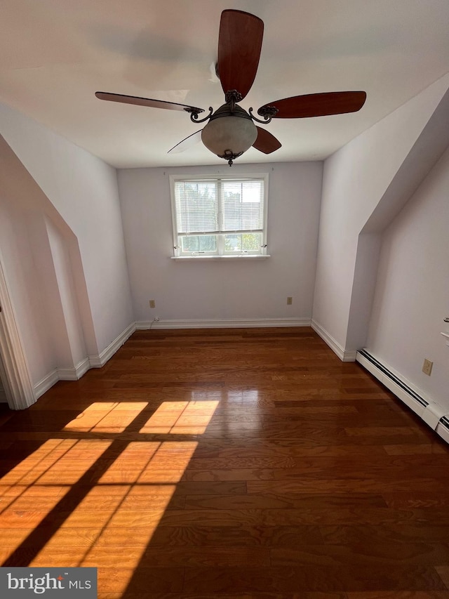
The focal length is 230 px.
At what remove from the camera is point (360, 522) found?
3.84ft

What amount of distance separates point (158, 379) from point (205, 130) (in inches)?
83.7

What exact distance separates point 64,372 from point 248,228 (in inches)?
108

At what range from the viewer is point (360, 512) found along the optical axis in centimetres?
121

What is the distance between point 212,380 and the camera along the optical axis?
233cm

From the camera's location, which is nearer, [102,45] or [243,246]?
[102,45]

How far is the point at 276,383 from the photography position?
225cm

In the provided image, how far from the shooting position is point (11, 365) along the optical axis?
192 centimetres

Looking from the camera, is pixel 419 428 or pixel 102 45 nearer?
pixel 102 45

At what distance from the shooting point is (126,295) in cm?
333

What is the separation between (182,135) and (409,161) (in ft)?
5.91

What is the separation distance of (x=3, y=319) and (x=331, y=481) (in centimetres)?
258

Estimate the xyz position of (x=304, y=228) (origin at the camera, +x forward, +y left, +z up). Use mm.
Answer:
(3199, -1098, 969)

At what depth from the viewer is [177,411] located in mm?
1938

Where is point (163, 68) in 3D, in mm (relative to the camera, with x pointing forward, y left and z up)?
(1258, 326, 1240)

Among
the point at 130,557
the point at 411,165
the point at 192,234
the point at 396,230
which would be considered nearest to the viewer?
the point at 130,557

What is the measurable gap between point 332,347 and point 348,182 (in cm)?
183

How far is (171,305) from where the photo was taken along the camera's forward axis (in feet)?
11.5

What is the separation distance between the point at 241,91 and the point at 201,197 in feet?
6.88

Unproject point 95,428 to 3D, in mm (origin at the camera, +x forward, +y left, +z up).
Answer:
(1791, 985, -982)

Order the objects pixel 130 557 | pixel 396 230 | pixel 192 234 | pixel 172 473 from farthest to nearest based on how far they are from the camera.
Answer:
1. pixel 192 234
2. pixel 396 230
3. pixel 172 473
4. pixel 130 557

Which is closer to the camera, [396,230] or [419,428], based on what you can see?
[419,428]

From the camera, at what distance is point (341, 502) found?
1262mm
